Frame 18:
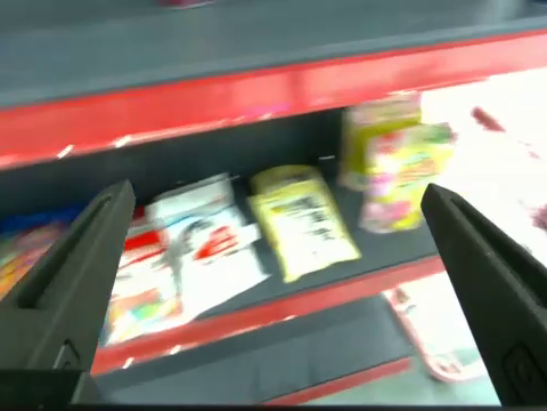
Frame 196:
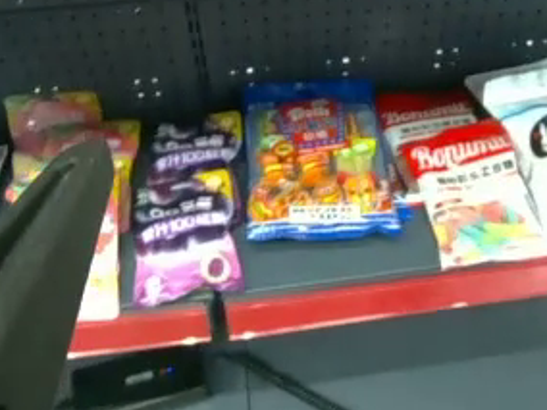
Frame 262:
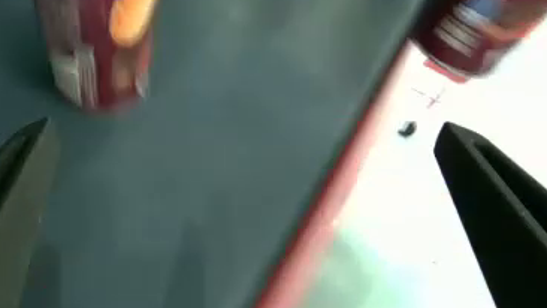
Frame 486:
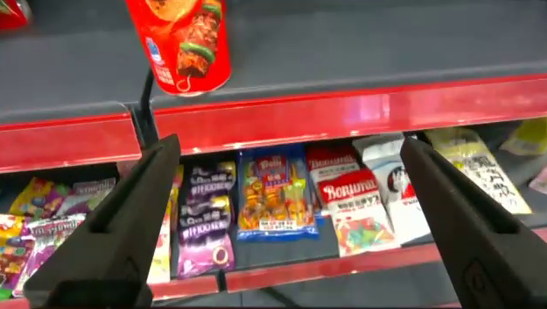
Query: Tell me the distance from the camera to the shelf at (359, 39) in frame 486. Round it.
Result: Approximately 28 cm.
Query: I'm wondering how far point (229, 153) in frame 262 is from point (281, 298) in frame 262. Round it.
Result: Approximately 10 cm.
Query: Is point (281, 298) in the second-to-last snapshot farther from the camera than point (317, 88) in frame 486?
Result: Yes.
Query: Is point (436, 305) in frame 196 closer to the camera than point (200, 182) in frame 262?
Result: No.
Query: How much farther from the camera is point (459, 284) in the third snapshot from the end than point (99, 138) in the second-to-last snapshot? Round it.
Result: 32 cm.
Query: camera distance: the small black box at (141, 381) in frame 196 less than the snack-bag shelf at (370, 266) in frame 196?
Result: No.
